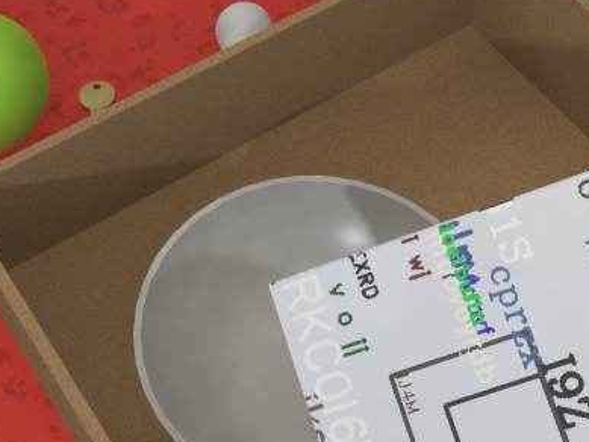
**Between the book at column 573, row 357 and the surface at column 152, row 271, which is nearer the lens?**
The closer one is the book at column 573, row 357.

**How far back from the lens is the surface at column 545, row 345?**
About 16.2 inches from the camera.

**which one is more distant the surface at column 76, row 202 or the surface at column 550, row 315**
The surface at column 76, row 202 is farther.

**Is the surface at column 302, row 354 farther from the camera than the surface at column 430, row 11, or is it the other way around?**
The surface at column 430, row 11 is deeper.

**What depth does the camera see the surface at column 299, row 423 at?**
It's about 19.3 inches away.

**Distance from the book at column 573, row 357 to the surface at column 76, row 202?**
Around 9.4 inches, point to point.

